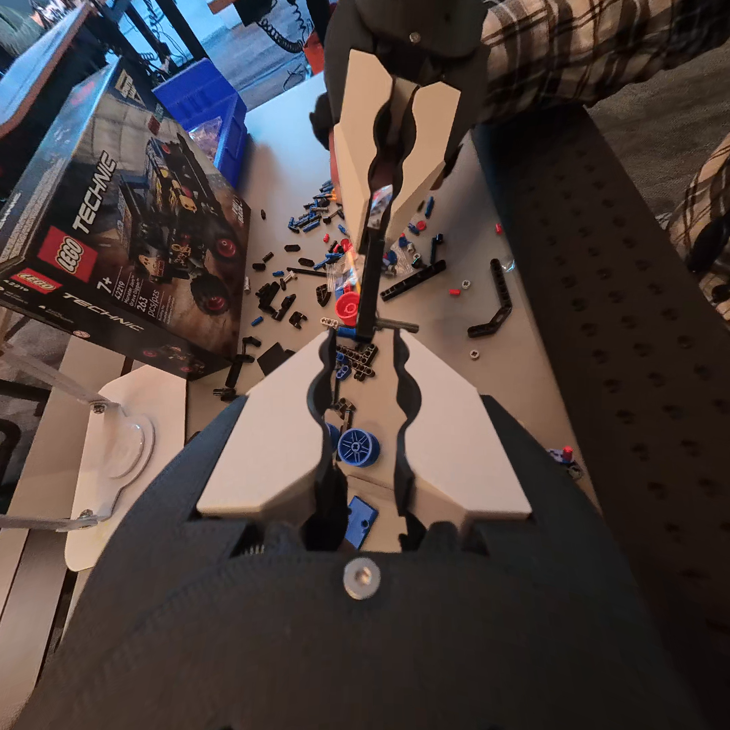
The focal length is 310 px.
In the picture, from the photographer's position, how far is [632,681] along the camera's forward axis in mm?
40

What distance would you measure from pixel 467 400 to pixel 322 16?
179.4 centimetres

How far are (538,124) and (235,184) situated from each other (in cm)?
42.3

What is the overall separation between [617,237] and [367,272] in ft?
0.722

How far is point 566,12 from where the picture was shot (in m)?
0.217

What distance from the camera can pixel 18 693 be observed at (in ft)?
0.991

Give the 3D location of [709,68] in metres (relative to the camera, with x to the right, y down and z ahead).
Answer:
(1.199, -1.034, 1.067)

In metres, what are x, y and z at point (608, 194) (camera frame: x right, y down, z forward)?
(0.200, -0.140, 0.252)

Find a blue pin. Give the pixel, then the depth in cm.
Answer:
(347, 332), 14.8 cm

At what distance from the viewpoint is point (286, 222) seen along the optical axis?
0.423 meters

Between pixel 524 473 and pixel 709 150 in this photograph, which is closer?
pixel 524 473

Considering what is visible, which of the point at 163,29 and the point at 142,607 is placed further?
the point at 163,29

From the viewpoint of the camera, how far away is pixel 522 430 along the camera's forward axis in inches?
3.20

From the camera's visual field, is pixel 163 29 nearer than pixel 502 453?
No

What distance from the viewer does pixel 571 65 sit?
23.9 cm

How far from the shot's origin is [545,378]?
0.237 meters

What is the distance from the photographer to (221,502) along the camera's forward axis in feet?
0.210

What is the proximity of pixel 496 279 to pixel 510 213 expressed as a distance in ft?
0.219

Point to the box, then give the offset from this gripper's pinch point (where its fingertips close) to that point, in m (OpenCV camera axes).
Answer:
[130,251], offset (-0.203, -0.082, 0.113)
